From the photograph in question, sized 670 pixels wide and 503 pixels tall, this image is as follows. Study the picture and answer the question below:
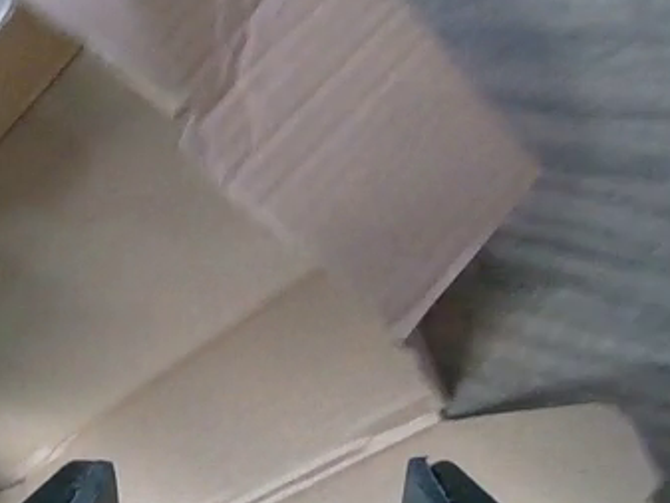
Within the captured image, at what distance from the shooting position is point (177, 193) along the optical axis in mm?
213

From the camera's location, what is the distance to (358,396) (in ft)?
0.670

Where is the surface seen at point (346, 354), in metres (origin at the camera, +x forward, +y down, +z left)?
(0.209, 0.027, -0.003)

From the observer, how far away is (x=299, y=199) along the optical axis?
0.484 feet

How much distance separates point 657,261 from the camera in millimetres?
168

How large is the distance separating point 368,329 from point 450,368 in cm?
2.6

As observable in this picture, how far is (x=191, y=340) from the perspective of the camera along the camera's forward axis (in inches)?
9.56

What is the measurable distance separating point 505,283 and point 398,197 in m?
0.046

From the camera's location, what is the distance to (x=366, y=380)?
204mm

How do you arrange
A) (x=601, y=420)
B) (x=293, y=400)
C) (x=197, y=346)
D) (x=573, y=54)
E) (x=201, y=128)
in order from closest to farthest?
(x=201, y=128) → (x=601, y=420) → (x=573, y=54) → (x=293, y=400) → (x=197, y=346)

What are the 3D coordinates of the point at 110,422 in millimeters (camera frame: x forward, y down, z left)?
(264, 59, 78)

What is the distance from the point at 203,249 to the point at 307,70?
8.8 centimetres

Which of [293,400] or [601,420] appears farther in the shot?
[293,400]

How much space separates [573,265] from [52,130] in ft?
0.443

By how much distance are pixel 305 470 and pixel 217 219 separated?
0.072 meters

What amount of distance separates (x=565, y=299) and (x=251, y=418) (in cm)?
9.6

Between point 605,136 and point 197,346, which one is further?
point 197,346

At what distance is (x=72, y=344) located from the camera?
9.76 inches

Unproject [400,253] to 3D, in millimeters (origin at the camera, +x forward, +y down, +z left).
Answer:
(155, 0, -12)

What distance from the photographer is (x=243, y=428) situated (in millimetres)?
226

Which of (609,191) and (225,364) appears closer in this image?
(609,191)

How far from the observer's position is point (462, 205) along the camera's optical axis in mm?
162

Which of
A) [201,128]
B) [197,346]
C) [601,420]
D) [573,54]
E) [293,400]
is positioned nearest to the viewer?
[201,128]
